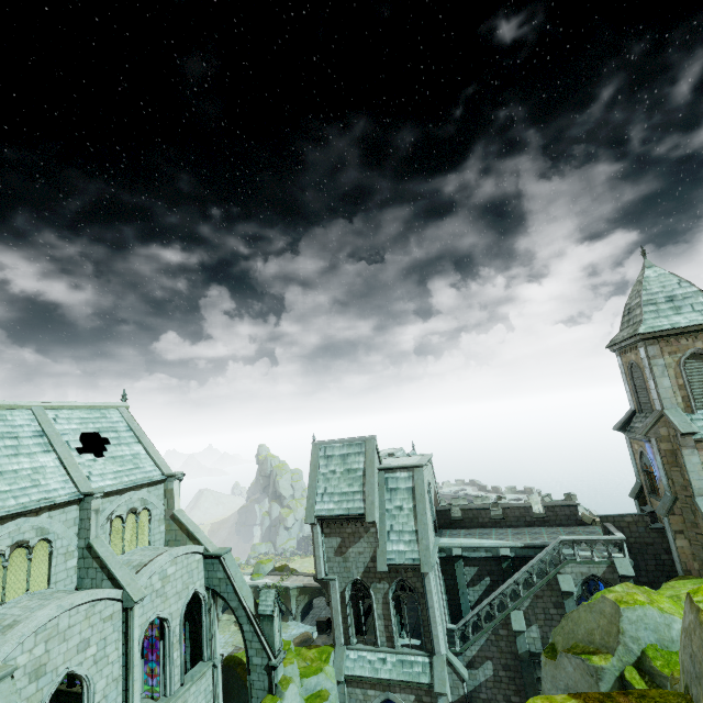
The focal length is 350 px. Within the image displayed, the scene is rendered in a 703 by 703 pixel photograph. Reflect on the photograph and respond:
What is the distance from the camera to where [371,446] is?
91.2 feet

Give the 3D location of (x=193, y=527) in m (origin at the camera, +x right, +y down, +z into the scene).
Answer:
(-10.87, 12.16, 24.23)

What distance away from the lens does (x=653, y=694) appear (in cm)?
547

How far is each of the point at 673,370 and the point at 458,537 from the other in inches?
736

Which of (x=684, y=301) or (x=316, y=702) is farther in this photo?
(x=684, y=301)

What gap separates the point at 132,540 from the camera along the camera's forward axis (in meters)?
25.7

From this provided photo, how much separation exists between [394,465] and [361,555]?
674cm

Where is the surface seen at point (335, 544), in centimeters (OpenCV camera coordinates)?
(-118, 1430, 2608)

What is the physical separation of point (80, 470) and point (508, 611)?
27756 millimetres

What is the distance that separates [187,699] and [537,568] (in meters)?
22.8

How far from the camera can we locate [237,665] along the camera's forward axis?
2334 cm

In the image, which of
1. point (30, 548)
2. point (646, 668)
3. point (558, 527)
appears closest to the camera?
point (646, 668)

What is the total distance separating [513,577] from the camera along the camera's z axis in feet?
74.1

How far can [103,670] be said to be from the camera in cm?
1662

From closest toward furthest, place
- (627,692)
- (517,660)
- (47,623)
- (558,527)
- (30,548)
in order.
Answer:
1. (627,692)
2. (47,623)
3. (30,548)
4. (517,660)
5. (558,527)

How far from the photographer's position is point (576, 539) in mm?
21766

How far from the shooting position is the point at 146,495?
78.5 ft

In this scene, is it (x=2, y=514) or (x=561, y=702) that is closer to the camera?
(x=561, y=702)

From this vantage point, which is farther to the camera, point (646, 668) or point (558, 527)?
point (558, 527)

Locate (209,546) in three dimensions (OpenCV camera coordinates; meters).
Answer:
(-9.49, 13.01, 23.45)

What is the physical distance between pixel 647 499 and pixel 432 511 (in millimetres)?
15074

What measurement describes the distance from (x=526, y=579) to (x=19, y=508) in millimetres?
29550

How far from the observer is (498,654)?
22312 millimetres
